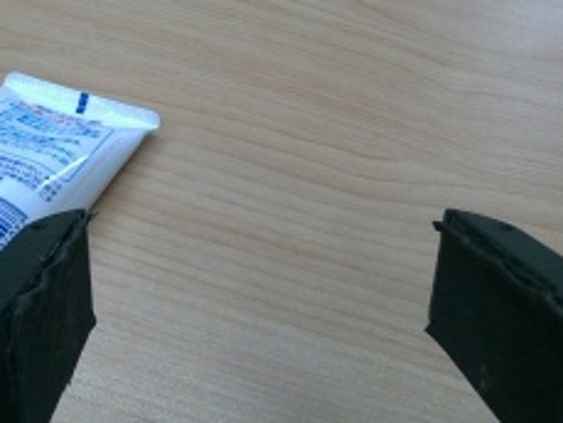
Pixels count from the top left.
- which is nearer, the point at (244, 416) or the point at (92, 175)
- the point at (244, 416)
- The point at (264, 92) or the point at (28, 197): which one is nearer the camera?
- the point at (28, 197)
- Please determine how far apart the point at (414, 308) and the point at (28, 197) are.
- about 115 mm
- how far the point at (244, 416) from the point at (97, 28)
- about 173 mm
- Tell me how far into the scene the point at (355, 414) sits, measured from the camera.
- about 142 mm
- Is the point at (97, 28) set back farther from the camera than the point at (414, 308)? Reply YES or NO.
- YES
